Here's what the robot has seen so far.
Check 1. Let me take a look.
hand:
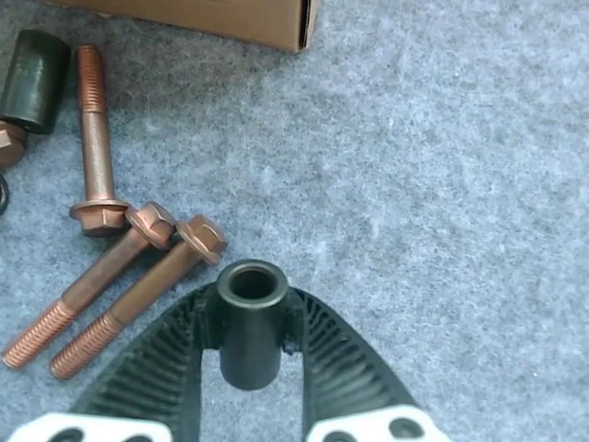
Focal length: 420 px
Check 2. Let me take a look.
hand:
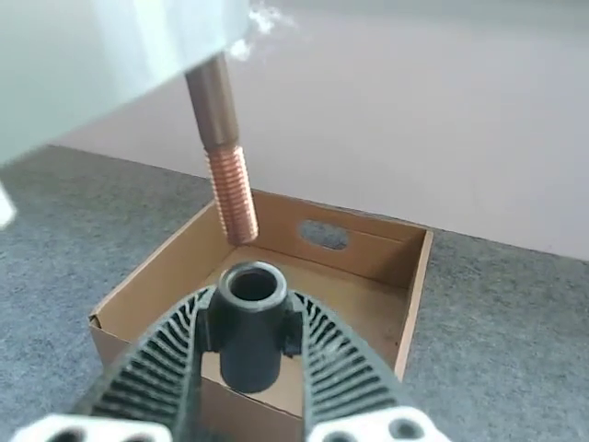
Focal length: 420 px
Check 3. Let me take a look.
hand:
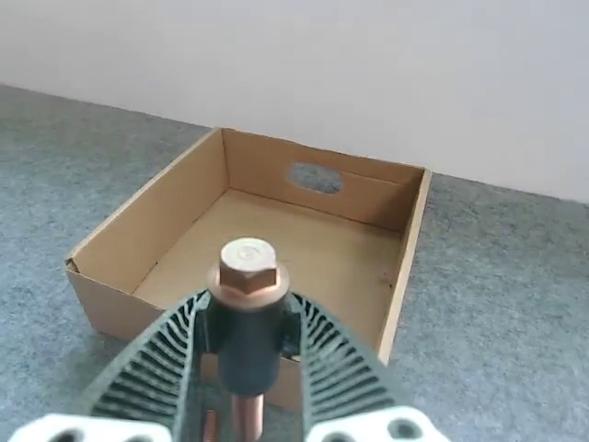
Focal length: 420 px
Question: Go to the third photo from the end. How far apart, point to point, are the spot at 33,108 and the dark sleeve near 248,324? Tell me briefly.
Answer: Close to 0.114 m.

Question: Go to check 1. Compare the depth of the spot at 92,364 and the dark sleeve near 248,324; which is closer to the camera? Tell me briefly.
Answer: Should be the dark sleeve near 248,324.

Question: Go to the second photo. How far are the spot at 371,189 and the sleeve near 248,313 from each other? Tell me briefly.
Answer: About 0.373 m apart.

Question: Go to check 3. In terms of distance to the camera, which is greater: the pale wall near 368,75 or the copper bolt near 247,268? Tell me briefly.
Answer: Looks like the pale wall.

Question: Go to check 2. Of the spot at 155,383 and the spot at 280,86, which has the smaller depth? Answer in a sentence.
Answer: The spot at 155,383 is nearer the lens.

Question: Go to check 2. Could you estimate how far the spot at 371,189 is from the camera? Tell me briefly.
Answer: About 0.459 m from the camera.

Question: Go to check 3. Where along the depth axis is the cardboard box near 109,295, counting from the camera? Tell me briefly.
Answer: Somewhere near 0.241 m.

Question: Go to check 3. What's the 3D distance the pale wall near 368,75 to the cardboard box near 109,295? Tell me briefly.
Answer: 0.302 m

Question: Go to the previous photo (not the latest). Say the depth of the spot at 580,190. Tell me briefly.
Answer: Looks like 0.374 m.

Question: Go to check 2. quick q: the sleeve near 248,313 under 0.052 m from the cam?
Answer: No

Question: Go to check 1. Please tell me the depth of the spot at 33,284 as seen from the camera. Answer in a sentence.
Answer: The depth is 0.154 m.

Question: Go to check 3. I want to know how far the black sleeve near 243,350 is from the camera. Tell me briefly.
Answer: About 0.111 m from the camera.

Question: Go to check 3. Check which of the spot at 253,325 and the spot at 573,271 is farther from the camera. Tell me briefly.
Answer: The spot at 573,271.

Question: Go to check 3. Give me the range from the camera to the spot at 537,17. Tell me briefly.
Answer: About 0.326 m.

